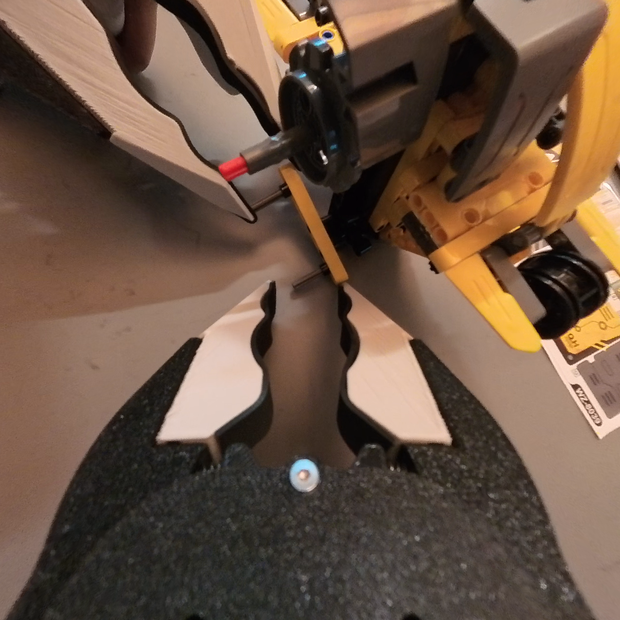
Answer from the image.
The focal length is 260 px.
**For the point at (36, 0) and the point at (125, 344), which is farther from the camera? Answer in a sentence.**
Of the point at (36, 0) and the point at (125, 344), the one sitting further away is the point at (125, 344).

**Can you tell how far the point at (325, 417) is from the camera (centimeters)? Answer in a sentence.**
The distance from the camera to the point at (325, 417) is 14.2 cm.

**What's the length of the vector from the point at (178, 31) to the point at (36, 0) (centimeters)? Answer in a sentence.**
The distance separating the point at (178, 31) and the point at (36, 0) is roughly 15.6 cm.

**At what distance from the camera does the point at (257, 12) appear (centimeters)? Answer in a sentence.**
The point at (257, 12) appears at a camera distance of 10.3 cm.

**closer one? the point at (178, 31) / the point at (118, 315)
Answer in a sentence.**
Looking at the point at (178, 31) and the point at (118, 315), what sits nearer the lens is the point at (118, 315).

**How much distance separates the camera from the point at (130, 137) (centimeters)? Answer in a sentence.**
The z-distance from the camera to the point at (130, 137) is 10.3 cm.

